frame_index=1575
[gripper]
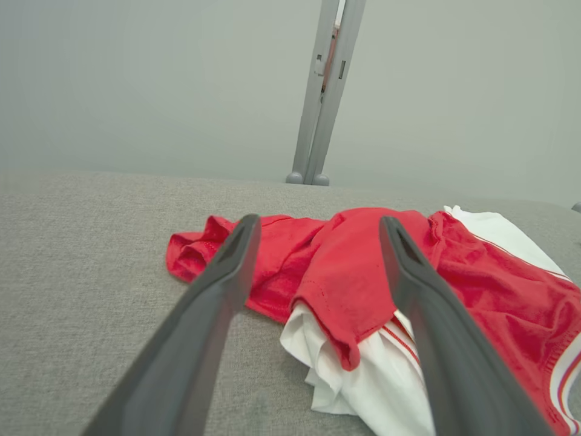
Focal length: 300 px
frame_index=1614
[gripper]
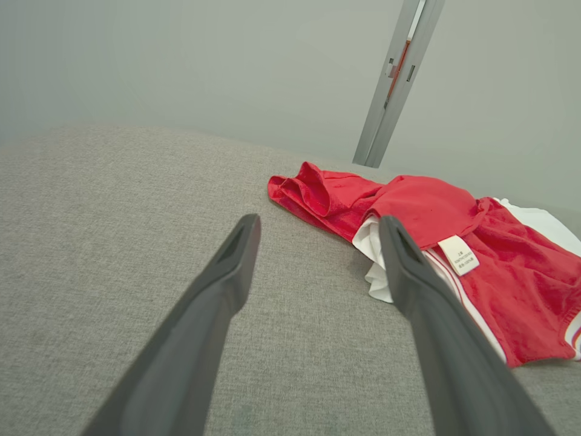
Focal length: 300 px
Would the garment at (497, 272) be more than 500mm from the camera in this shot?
nope
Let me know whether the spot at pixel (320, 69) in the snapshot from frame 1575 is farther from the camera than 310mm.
yep
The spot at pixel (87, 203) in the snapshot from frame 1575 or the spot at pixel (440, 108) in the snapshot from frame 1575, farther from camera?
I think the spot at pixel (440, 108) in the snapshot from frame 1575.
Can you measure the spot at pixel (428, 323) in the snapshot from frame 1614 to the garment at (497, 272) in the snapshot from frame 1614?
It comes to 249mm.
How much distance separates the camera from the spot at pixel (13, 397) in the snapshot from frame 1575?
Looks like 156mm.
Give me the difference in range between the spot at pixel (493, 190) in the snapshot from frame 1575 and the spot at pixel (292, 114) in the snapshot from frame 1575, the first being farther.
by 214mm
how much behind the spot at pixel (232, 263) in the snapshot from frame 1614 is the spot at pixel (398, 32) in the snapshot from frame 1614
Estimated 505mm.
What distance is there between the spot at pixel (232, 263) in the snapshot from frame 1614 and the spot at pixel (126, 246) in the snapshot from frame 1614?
Roughly 187mm.
